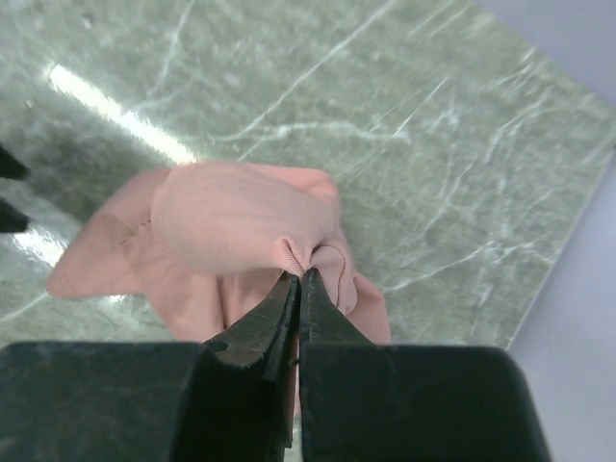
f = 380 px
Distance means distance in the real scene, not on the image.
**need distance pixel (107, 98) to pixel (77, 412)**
The real-world distance between pixel (107, 98) and pixel (77, 412) is approximately 44.3 cm.

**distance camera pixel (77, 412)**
The distance from the camera to pixel (77, 412) is 3.0 cm.

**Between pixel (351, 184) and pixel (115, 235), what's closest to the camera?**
Looking at pixel (351, 184) and pixel (115, 235), what sits nearer the lens is pixel (115, 235).

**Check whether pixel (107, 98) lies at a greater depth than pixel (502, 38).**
No

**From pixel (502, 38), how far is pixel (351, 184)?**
The straight-line distance between pixel (502, 38) and pixel (351, 184) is 27.1 cm.

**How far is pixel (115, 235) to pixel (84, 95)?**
distance from pixel (115, 235) to pixel (84, 95) is roughly 15.5 cm

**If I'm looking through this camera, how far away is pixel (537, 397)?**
Pixel (537, 397) appears at a camera distance of 40.9 cm.

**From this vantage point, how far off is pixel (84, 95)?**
The estimated depth of pixel (84, 95) from the camera is 39.2 cm.

